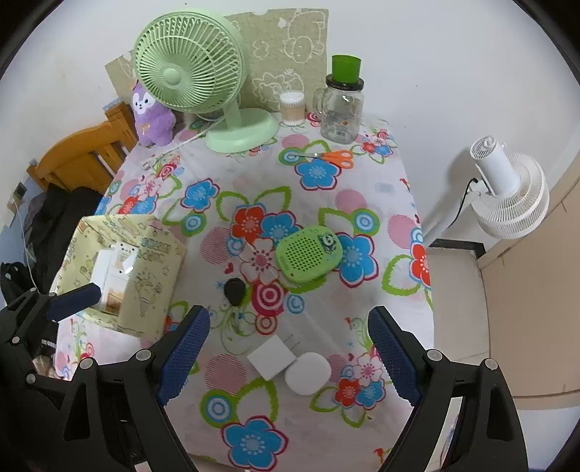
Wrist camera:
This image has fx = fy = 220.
When the point at (x=210, y=426) and the point at (x=381, y=204) are compared by distance to the camera, the closer is the point at (x=210, y=426).
When the point at (x=99, y=246) and the point at (x=251, y=59) are compared by distance to the camera, the closer is the point at (x=99, y=246).
When the point at (x=342, y=263) and the point at (x=147, y=268) are compared by distance to the camera, the closer is the point at (x=147, y=268).
The estimated distance from the point at (x=346, y=67) to the point at (x=251, y=59) is 24.2 centimeters.
